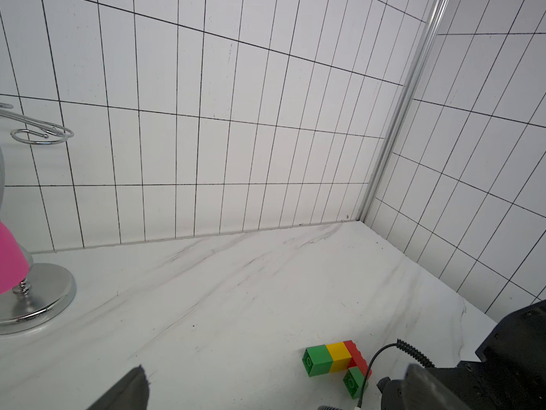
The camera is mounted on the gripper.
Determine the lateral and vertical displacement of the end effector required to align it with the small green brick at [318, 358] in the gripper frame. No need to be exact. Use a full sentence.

The gripper should go 0.09 m to the right and 0.29 m down.

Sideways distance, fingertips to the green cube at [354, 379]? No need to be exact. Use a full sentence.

The side offset from the fingertips to the green cube at [354, 379] works out to 0.14 m to the right.

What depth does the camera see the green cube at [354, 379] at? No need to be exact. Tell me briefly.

The depth of the green cube at [354, 379] is 0.42 m.

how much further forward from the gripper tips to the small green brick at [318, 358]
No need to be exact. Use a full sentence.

Only counting the approach direction, the small green brick at [318, 358] is forward of the fingertip plane by 0.24 m.

